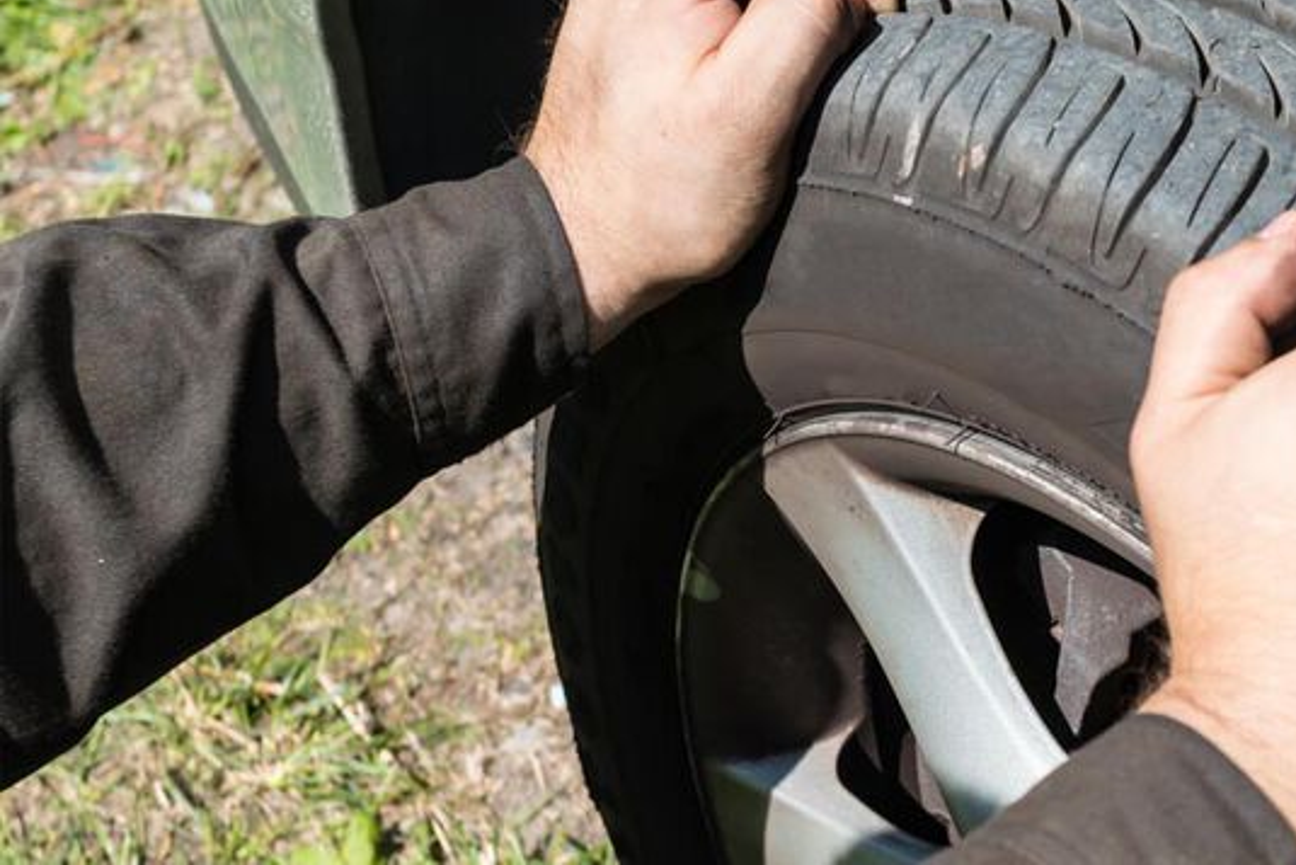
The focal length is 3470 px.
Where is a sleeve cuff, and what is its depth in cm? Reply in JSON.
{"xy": [478, 304], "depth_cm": 103.6}
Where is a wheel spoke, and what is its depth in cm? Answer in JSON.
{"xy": [919, 619], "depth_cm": 103.7}
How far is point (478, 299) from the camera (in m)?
1.036
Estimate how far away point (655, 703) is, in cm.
117.1
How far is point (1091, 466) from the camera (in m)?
0.958
